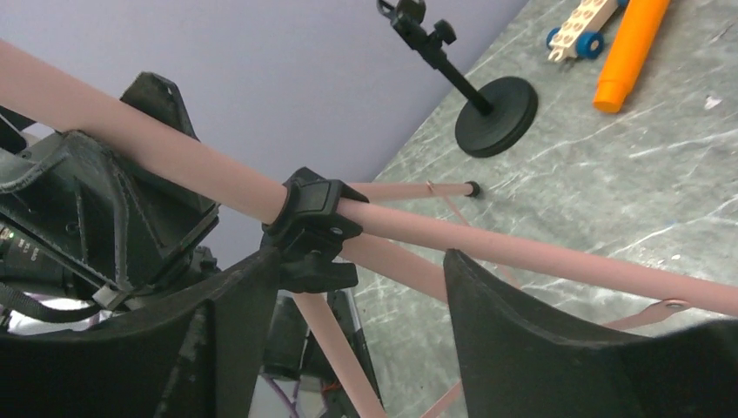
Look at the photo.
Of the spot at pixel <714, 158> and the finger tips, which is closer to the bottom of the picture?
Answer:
The finger tips are nearer the bottom of the picture than the spot at pixel <714, 158>.
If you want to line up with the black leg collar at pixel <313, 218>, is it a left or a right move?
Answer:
Should be left.
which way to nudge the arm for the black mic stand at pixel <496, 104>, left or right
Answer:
Looks like right.
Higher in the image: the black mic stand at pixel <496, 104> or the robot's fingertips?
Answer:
In the image, the black mic stand at pixel <496, 104> appears higher than the robot's fingertips.
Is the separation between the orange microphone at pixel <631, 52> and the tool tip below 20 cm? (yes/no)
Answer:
no
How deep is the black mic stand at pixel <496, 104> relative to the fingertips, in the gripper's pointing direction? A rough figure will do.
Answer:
That'd be 33 cm.
